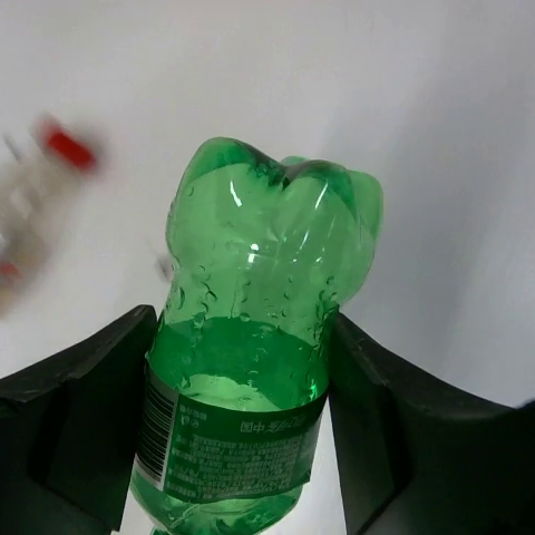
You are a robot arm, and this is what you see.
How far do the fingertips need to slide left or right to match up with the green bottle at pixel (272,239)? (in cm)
Right: 1.0 cm.
